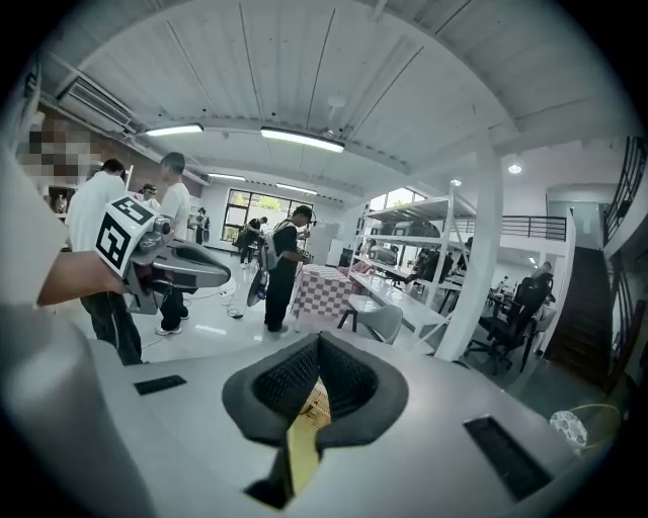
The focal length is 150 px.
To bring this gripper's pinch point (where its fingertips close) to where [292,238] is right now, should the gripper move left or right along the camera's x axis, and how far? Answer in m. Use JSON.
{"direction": "left", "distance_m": 0.313}

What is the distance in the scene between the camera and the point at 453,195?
1098 mm

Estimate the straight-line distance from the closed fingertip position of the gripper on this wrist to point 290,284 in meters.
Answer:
1.623

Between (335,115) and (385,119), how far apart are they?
0.650 m

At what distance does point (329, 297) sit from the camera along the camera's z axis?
1812 millimetres

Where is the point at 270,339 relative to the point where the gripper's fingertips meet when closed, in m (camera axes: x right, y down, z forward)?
(-0.589, 0.888, 1.456)

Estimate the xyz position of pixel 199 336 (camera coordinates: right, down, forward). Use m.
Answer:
(-1.272, 0.824, 1.217)

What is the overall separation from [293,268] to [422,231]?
1.565 meters

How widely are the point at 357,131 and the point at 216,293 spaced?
3327mm

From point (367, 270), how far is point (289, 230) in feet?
8.300

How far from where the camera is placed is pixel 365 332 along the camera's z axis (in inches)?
83.04

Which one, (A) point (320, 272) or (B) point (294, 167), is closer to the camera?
(A) point (320, 272)

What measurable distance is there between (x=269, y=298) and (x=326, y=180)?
3544 mm

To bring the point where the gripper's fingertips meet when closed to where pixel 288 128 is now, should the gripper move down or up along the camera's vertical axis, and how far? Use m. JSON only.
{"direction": "up", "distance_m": 2.034}

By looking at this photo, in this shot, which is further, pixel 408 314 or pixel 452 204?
pixel 408 314

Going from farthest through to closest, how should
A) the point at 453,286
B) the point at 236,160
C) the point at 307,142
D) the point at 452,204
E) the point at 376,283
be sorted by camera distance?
the point at 236,160 > the point at 376,283 > the point at 307,142 > the point at 453,286 > the point at 452,204

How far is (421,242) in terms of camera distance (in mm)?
1534

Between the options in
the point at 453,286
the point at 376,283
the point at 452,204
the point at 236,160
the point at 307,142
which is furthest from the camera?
the point at 236,160

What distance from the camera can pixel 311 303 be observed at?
70.11 inches

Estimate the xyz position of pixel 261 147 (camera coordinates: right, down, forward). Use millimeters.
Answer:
(-1287, -2284, 2667)

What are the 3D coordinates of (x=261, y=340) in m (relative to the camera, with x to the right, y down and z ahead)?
(-0.681, 0.927, 1.500)

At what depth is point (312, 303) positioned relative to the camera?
1784 mm

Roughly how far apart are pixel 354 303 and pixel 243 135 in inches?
149.94

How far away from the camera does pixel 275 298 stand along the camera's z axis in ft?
5.401

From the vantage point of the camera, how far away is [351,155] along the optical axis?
89.42 inches

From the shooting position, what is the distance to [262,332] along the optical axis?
5.373 feet

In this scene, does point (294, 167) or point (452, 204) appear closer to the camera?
point (452, 204)
